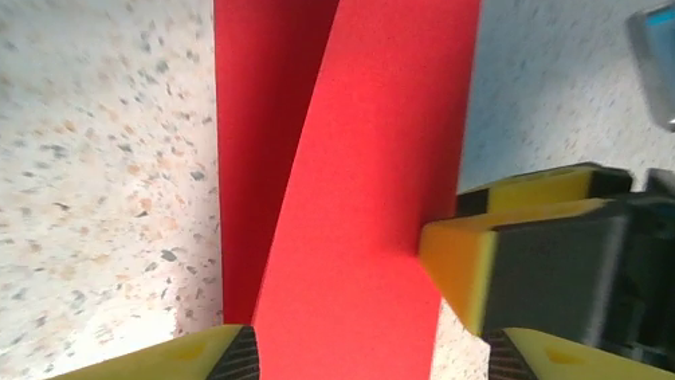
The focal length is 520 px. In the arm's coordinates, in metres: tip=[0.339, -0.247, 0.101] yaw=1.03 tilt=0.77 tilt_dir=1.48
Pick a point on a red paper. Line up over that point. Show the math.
Red paper: at (346, 306)
Spot straight below the gripper: (179, 231)
Gap right in the image ≈ 0.048 m
Gap up in the image ≈ -0.031 m
Image right, in the arm's axes = (cos(yaw), sin(yaw)) = (cos(1.03), sin(1.03)) = (0.515, 0.857)
Image up, in the arm's axes = (-sin(yaw), cos(yaw)) = (-0.857, 0.515)
Move = gap right × image right + gap up × image up = 0.048 × (0.515, 0.857) + (-0.031) × (-0.857, 0.515) = (0.051, 0.025) m
Target = tip + move = (0.339, -0.247) + (0.051, 0.025) = (0.390, -0.222) m
Length of the move = √(0.051² + 0.025²) = 0.057 m
Lined up before moving (within 0.02 m)? 0.057 ≥ 0.02, so no
